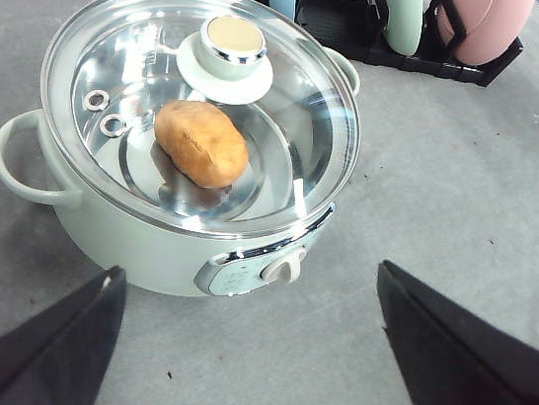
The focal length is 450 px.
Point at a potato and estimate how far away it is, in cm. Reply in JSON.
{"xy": [196, 133], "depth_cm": 37.1}
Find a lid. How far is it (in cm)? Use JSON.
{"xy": [117, 58], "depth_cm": 38.4}
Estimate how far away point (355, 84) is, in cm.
42.6
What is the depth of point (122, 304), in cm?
12.4
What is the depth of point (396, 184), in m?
0.541
